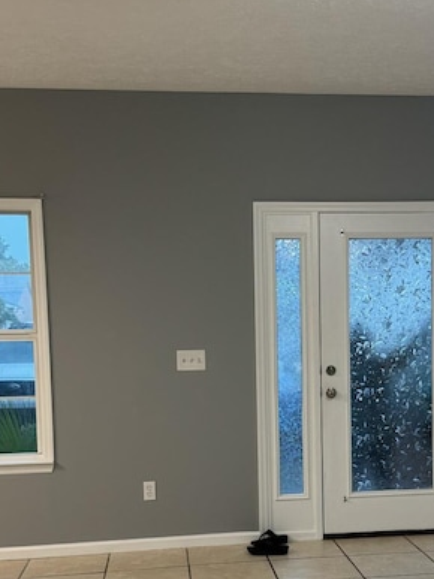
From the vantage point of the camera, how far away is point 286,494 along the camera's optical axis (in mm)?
4599

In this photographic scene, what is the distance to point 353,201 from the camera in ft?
15.4

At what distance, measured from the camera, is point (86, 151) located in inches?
182

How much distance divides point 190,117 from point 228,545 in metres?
2.44

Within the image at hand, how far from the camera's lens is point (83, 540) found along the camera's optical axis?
177 inches

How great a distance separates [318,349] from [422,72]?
1.59m

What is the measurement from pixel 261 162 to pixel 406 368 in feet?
4.79

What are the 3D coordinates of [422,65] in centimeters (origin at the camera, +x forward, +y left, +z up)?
(418, -105, 113)

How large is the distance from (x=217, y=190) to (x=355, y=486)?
74.8 inches

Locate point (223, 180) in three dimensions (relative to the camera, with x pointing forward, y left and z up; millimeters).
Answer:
(4658, -48, 602)

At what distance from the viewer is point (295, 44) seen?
3.91 m

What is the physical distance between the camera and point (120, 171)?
464cm

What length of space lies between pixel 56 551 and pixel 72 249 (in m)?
1.70

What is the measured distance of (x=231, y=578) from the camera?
12.9 ft

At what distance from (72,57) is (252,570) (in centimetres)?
269

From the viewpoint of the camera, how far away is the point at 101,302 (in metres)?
4.59

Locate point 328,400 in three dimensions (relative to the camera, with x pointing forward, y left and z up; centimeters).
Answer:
(460, -65, -65)

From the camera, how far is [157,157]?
4.65 metres
